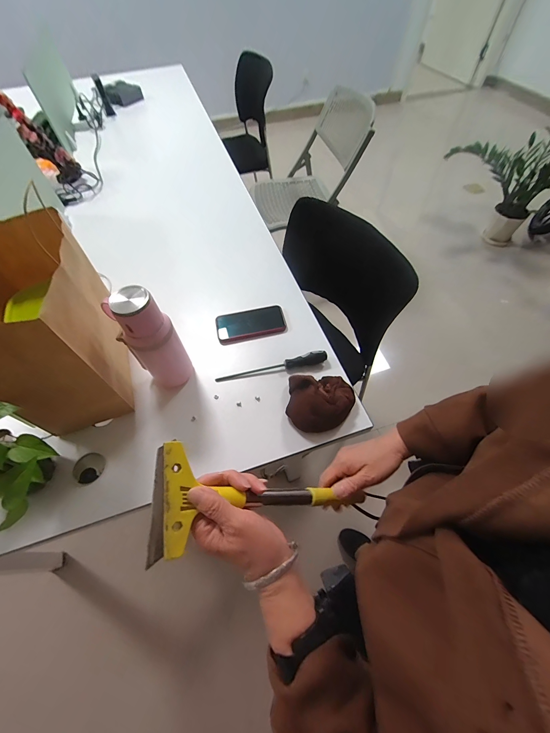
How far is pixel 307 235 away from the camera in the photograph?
894 millimetres

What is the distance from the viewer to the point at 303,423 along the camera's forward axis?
537 millimetres

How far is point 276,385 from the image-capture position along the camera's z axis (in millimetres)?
603

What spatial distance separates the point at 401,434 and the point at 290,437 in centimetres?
22.1

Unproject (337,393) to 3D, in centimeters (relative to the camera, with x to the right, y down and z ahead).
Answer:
(11.6, 5.0, 54.7)

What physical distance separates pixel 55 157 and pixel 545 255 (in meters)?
2.524

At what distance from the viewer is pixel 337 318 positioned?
0.997 m

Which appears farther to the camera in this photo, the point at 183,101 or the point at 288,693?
the point at 183,101

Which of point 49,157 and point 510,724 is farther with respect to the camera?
point 49,157

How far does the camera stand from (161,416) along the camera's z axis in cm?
58.0

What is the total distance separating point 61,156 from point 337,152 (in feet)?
3.626

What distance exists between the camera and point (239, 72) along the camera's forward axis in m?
1.534

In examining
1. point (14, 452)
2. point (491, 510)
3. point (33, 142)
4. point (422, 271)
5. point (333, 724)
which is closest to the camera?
point (491, 510)

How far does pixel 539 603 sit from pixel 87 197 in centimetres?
136.2

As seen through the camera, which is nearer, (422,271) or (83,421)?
(83,421)

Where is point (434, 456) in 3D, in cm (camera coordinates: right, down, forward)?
(20.2, 11.4, 37.3)

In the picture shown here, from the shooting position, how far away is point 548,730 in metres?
0.119

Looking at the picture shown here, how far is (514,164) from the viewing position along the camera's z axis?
1544 millimetres

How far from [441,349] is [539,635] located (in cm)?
200.8

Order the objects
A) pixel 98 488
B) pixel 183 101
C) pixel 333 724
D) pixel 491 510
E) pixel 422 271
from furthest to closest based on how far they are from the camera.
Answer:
1. pixel 422 271
2. pixel 183 101
3. pixel 98 488
4. pixel 333 724
5. pixel 491 510

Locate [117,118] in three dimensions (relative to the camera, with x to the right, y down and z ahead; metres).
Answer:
(-0.723, -1.144, 1.355)

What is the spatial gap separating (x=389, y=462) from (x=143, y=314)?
1.369 feet

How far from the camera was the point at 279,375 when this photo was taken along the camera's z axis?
2.017 ft
